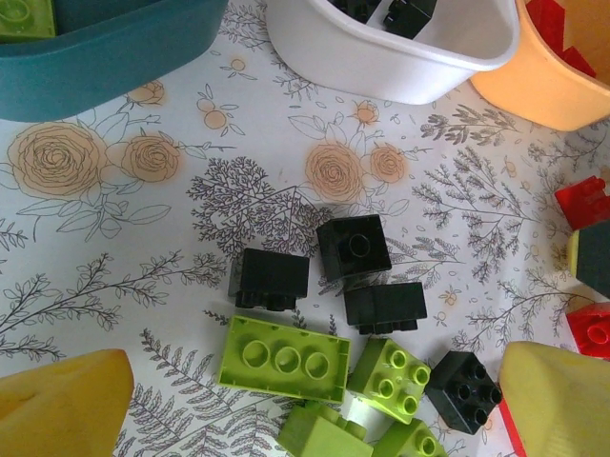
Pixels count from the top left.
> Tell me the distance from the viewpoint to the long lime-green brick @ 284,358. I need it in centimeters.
The long lime-green brick @ 284,358 sits about 18.4 cm away.
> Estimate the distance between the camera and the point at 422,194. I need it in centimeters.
The point at 422,194 sits about 25.6 cm away.
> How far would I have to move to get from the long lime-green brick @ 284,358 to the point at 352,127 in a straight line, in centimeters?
About 15.3 cm apart.
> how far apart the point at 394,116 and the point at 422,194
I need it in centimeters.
roughly 6.0 cm
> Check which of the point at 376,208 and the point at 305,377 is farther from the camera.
The point at 376,208 is further away.
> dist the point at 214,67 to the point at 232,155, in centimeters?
Estimated: 5.8 cm.
